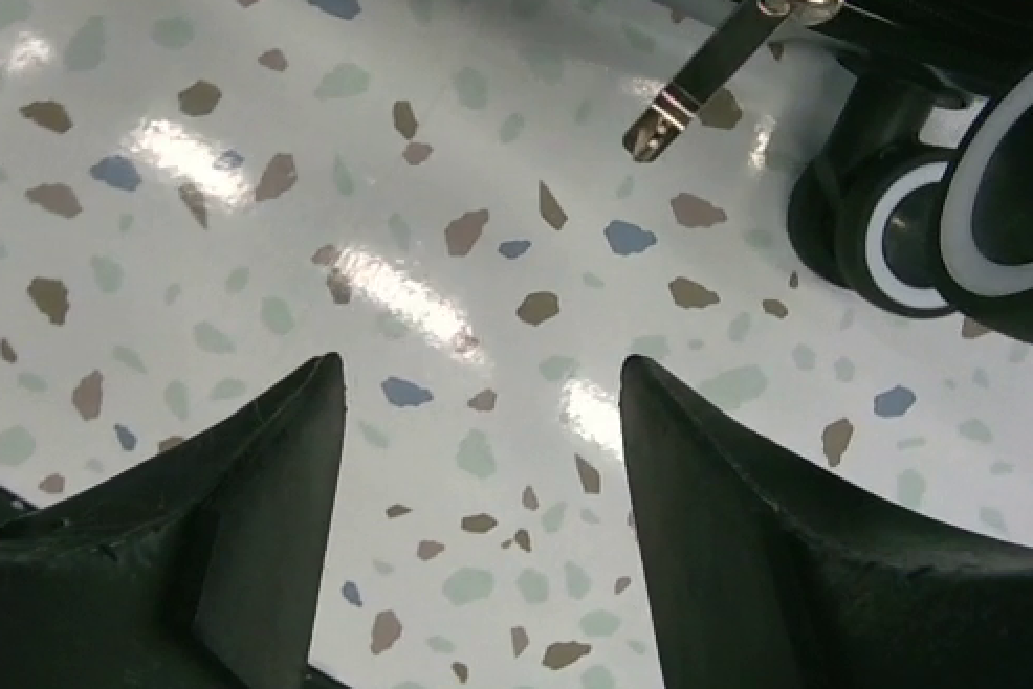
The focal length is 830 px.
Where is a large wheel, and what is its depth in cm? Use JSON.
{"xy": [883, 229], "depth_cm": 25.6}
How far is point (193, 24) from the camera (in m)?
0.293
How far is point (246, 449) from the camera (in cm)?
9.9
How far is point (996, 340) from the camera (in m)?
0.307
